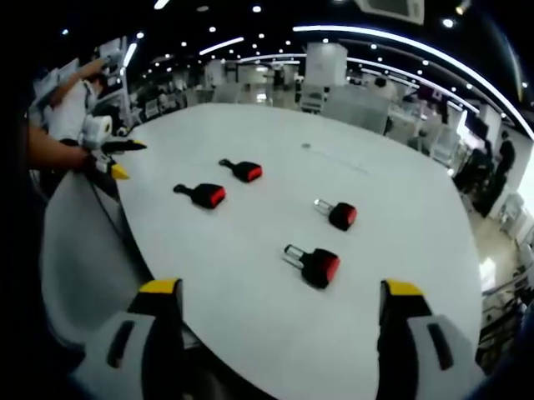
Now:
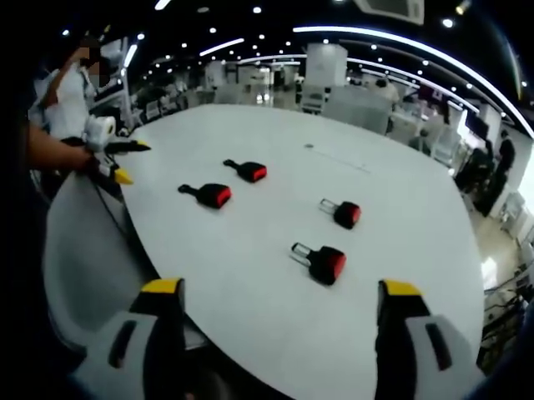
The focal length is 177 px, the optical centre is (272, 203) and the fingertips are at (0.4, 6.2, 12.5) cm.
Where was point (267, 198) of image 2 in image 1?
[262, 198]
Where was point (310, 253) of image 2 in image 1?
[303, 256]
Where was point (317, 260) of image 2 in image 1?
[310, 262]
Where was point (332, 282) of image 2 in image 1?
[325, 286]
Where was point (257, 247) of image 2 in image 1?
[250, 248]
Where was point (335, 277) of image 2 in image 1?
[328, 280]
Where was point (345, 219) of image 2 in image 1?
[341, 221]
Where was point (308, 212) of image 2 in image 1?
[303, 213]
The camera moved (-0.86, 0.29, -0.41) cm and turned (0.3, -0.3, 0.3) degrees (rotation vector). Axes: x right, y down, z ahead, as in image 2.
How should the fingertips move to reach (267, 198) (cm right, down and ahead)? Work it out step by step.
In image 1: (262, 198)
Lens distortion: small
Without the rotation = (262, 198) rotated by (-0.3, 0.3, -0.3) degrees = (263, 199)
Shift in x = 263 − 267 = -4 px, too small to triangulate
Depth ≈ 38.4 cm
Right of the camera = (x − centre x) × depth ÷ focal length = (267 − 272) × 38.4 ÷ 177 = -1.1 cm
Down from the camera = (y − centre y) × depth ÷ focal length = (198 − 203) × 38.4 ÷ 177 = -1.1 cm
Offset = (right, down, depth) − fingertips = (-1.1, -1.1, 38.4) − (0.4, 6.2, 12.5) = (-1.5, -7.3, 25.9) cm
Would the fingertips close on that exact spot? no
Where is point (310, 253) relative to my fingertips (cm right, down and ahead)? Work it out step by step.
In image 1: (303, 256)
Lens distortion: small
Without the rotation = (303, 256) rotated by (-0.3, 0.3, -0.3) degrees = (304, 257)
Shift in x = 304 − 310 = -6 px, too small to triangulate
Depth ≈ 26.3 cm
Right of the camera ≈ 5.9 cm
Down from the camera ≈ 7.8 cm
Offset = (right, down, depth) − fingertips = (5.9, 7.8, 26.3) − (0.4, 6.2, 12.5) = (5.5, 1.6, 13.8) cm
Would the fingertips close on that exact spot? no
